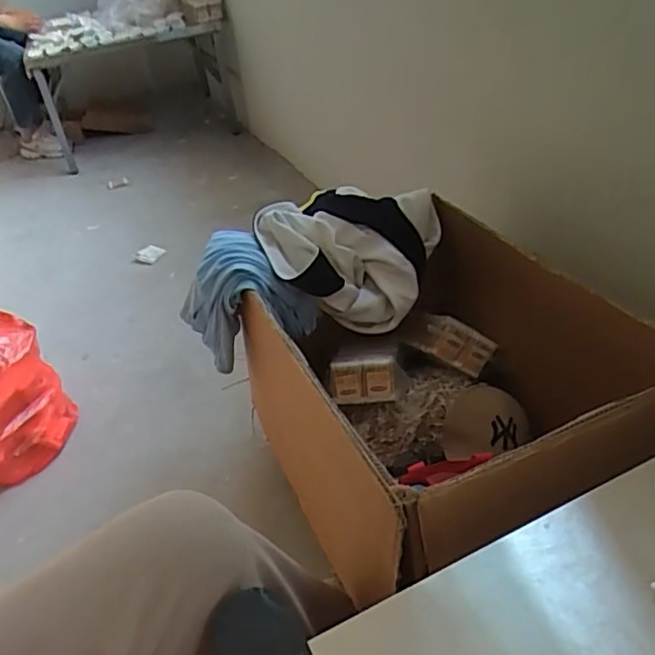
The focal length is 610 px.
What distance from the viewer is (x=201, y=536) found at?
512 millimetres

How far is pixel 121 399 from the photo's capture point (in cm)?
147.0

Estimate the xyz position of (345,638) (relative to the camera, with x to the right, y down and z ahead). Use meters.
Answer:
(0.013, 0.227, 0.444)

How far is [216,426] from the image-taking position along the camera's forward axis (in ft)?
4.29

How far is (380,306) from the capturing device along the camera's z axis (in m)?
1.07

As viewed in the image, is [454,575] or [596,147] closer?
[454,575]

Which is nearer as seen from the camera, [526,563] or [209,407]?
[526,563]

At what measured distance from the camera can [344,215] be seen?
1.14 meters

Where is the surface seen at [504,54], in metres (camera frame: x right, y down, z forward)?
(0.251, -0.387, 0.863)

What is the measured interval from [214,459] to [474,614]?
864 mm

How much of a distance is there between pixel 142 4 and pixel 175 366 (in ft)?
5.59

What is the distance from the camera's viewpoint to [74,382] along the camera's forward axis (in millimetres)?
1553

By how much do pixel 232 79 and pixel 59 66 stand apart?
2.178ft

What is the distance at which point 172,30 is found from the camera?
229.5 cm

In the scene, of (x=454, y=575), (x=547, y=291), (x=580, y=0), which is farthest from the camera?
(x=547, y=291)

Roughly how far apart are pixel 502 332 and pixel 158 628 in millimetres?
791

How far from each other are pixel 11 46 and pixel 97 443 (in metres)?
1.88

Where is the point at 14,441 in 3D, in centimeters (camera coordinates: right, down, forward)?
(-63.1, 22.9, 122.6)

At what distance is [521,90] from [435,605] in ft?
2.70

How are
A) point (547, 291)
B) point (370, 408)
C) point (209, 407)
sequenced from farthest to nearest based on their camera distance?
point (209, 407)
point (370, 408)
point (547, 291)

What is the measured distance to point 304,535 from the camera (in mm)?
1066

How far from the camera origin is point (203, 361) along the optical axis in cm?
147.0

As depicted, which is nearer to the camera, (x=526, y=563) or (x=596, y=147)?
(x=526, y=563)
